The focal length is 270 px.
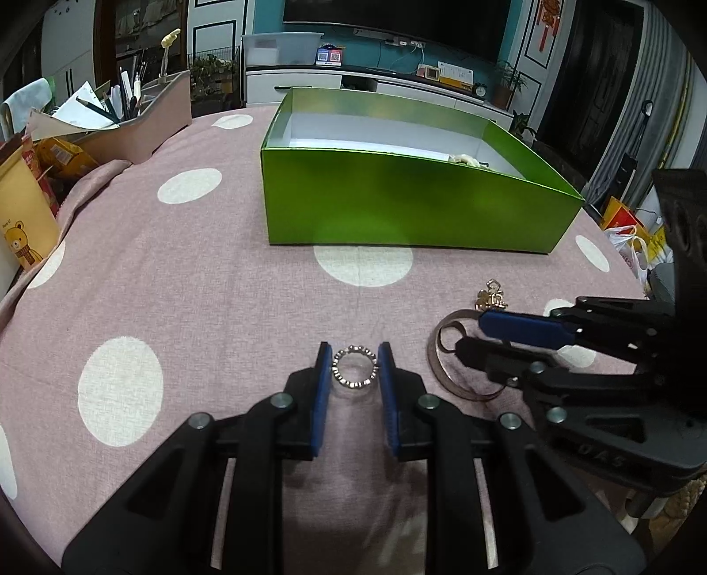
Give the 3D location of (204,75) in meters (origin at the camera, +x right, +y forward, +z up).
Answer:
(-0.964, 1.177, 1.325)

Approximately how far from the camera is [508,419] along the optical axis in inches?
2.57

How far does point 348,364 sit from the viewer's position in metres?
0.138

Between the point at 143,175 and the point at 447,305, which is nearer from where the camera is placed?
the point at 447,305

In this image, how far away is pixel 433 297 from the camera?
0.580ft

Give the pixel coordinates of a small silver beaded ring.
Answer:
(354, 367)

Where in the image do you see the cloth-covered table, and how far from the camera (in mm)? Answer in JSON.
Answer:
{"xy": [176, 288], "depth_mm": 152}

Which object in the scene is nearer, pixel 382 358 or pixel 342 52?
pixel 382 358

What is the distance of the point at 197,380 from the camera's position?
0.118 metres

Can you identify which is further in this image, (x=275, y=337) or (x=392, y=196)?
(x=392, y=196)

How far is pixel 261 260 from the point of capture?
0.582 ft

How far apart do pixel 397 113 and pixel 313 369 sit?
12.74 inches

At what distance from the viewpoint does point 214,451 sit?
0.201 ft

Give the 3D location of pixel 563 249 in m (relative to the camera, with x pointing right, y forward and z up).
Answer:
(0.249, 0.249, 0.036)

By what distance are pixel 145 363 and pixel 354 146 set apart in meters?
0.316

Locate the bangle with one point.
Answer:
(437, 362)

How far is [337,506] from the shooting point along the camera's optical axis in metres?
0.090

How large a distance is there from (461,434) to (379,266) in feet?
0.445

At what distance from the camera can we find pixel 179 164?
257 mm

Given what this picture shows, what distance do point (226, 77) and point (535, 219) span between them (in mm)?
1961
